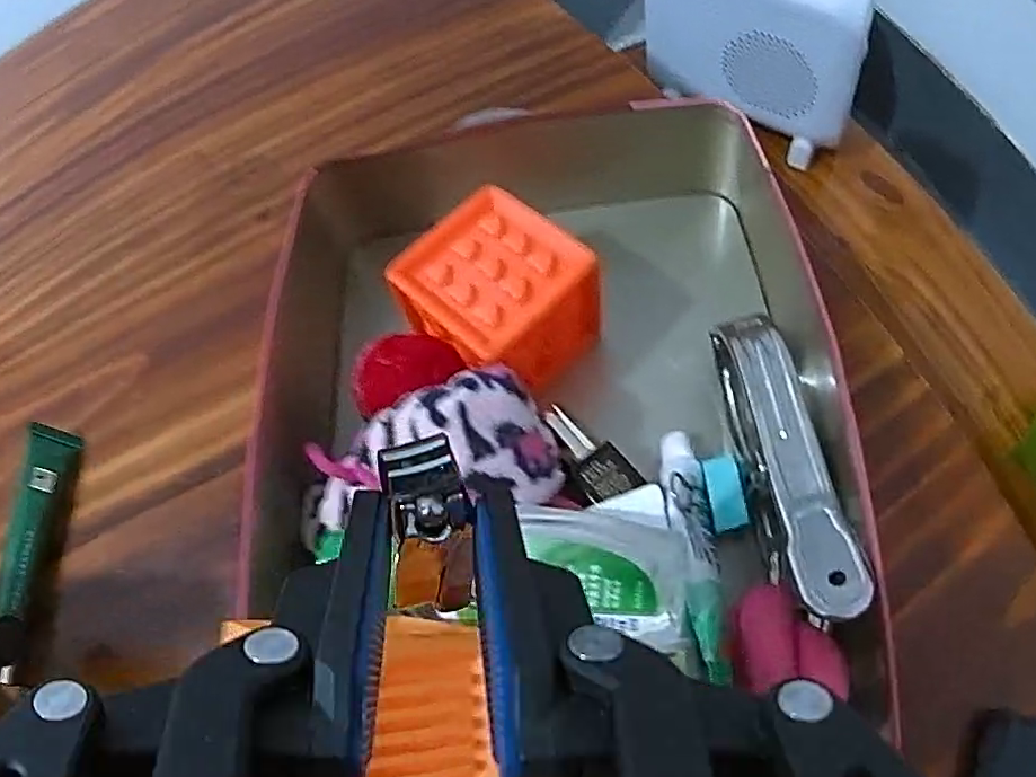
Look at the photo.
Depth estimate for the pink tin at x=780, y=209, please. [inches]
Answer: 8.2 in
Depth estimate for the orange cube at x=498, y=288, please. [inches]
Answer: 9.0 in
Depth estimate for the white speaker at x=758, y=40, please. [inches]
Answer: 22.5 in
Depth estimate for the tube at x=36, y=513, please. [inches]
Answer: 10.9 in
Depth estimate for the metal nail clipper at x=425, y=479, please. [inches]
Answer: 5.1 in
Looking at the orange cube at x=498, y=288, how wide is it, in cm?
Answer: 7.8 cm
